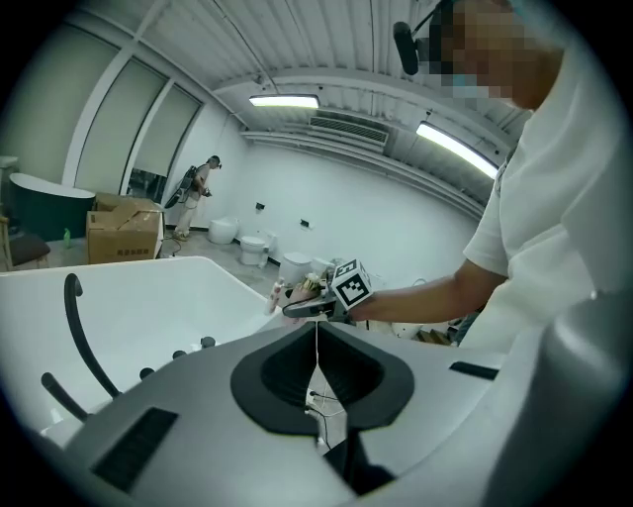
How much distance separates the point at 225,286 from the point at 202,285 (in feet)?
0.646

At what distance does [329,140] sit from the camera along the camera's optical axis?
222.5cm

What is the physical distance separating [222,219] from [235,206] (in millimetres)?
575

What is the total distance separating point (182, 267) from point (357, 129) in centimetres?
260.4

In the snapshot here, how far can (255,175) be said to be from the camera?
3.047 m

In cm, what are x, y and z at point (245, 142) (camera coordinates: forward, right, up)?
(291.2, -168.9, 263.0)

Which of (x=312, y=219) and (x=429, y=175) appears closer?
(x=429, y=175)

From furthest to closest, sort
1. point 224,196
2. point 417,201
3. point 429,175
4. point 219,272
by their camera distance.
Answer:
1. point 224,196
2. point 417,201
3. point 429,175
4. point 219,272

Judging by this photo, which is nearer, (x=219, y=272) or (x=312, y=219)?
(x=219, y=272)

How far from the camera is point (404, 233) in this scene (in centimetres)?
242.8

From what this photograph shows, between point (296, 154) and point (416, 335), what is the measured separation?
420.1 centimetres

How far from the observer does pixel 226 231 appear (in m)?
2.668

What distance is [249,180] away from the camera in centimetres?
308.6

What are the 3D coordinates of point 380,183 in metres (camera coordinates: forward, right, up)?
(2.467, 1.166, 1.243)

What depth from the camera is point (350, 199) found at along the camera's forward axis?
102.94 inches

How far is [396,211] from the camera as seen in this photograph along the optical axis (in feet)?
7.998

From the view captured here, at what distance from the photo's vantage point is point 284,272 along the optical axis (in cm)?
227.5

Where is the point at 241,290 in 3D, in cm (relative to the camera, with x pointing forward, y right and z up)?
(85.6, -46.2, -24.2)

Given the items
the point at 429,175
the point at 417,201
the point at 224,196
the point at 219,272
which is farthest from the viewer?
the point at 224,196

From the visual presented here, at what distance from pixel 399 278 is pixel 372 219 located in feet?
3.883

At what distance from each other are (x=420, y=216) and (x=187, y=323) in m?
3.359

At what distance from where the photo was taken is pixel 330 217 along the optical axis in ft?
8.927

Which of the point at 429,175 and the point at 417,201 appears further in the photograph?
the point at 417,201
